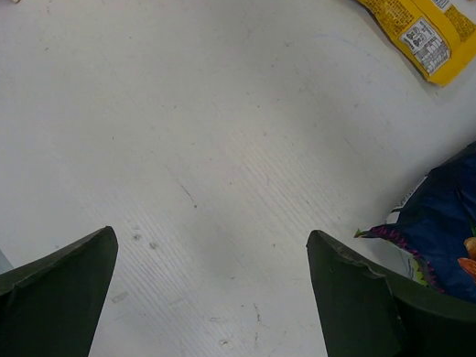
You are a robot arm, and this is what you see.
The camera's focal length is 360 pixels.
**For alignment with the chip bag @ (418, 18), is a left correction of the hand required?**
No

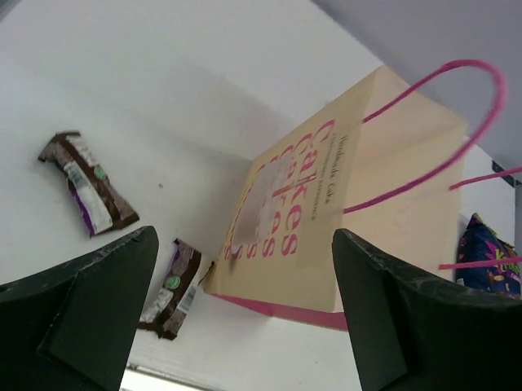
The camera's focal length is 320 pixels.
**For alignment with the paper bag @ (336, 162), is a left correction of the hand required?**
No

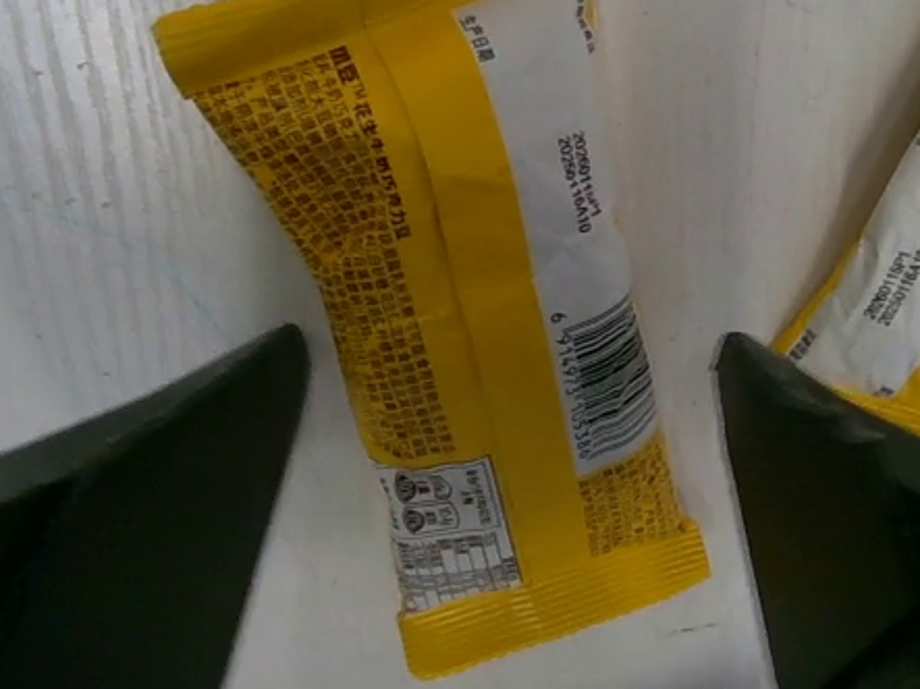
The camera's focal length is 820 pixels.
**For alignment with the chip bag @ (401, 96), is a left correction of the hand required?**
Yes

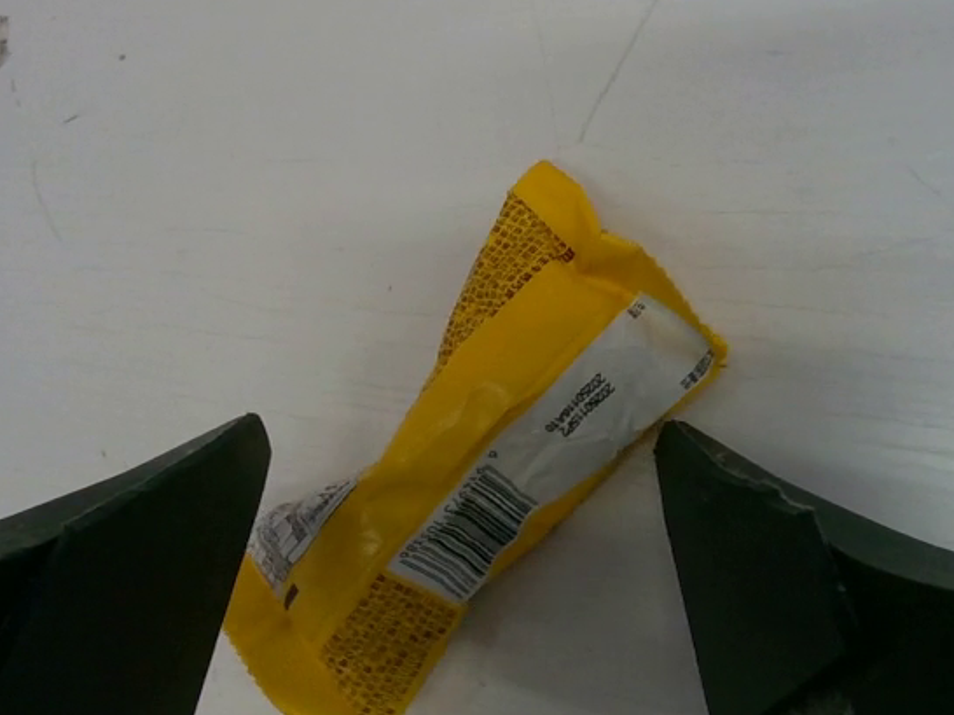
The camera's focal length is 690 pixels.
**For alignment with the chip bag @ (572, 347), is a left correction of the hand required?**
No

